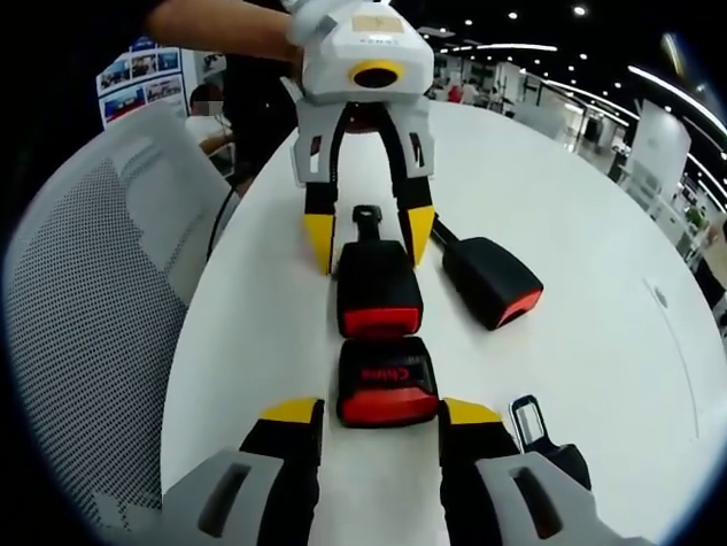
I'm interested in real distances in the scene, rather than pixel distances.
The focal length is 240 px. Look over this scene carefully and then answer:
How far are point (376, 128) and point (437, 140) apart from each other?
36.7 cm

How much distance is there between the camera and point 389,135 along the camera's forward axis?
0.545ft

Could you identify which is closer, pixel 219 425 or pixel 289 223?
pixel 219 425

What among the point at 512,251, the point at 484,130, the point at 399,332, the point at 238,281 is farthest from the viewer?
the point at 484,130

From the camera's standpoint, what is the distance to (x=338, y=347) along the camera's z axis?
0.154 metres

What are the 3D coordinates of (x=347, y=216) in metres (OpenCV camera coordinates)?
(-0.017, -0.060, 0.256)

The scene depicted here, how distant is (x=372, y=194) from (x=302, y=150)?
0.481 feet

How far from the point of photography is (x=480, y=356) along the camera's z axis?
0.145 metres

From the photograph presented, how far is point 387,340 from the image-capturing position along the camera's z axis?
13.0 centimetres

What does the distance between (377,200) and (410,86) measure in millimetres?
158

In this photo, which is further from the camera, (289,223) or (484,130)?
(484,130)

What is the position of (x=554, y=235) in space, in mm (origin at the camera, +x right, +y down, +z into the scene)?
(246, -52, 243)

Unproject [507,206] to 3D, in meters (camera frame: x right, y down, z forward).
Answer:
(0.193, -0.092, 0.281)

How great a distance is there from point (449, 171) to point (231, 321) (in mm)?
358

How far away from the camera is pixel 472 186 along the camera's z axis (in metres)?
0.314

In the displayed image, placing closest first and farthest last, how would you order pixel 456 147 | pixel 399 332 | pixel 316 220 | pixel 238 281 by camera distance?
pixel 399 332, pixel 316 220, pixel 238 281, pixel 456 147

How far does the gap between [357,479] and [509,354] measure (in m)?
0.129

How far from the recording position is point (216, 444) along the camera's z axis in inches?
4.06

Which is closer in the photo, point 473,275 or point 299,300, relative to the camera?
point 473,275

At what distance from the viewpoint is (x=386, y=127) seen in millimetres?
164

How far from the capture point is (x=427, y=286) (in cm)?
18.8

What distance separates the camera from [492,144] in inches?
19.92

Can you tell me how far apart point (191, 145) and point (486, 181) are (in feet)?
1.409
